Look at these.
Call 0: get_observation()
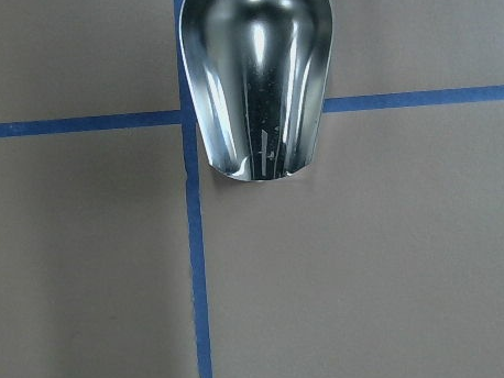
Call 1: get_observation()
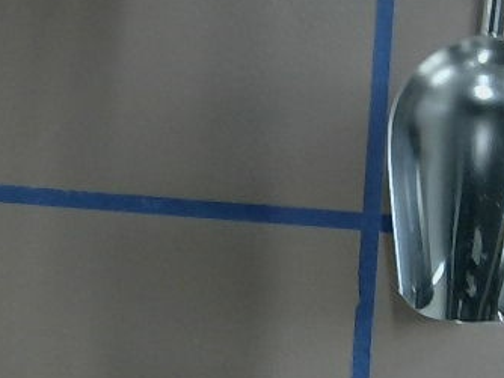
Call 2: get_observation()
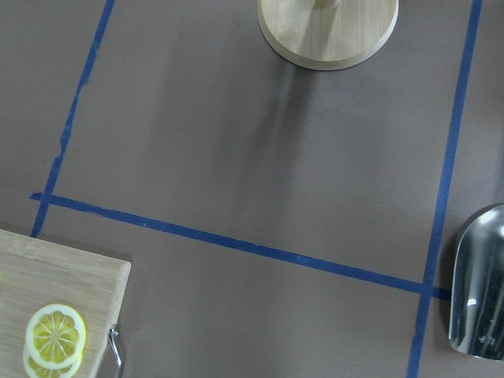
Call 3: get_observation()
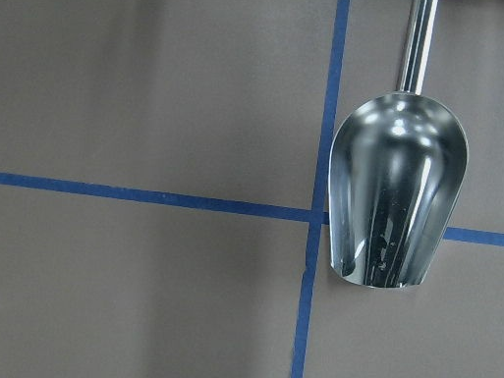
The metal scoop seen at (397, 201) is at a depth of 33cm.
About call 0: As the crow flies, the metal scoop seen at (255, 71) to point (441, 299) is 20cm.
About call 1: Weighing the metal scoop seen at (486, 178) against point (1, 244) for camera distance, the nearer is the metal scoop seen at (486, 178).
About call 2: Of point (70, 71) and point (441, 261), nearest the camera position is point (441, 261).
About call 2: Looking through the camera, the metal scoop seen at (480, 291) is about 32cm away.
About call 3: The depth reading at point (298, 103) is 37cm.
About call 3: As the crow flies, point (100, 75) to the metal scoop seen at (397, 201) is 26cm.
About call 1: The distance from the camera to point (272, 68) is 39cm.
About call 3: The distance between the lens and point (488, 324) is 34cm.
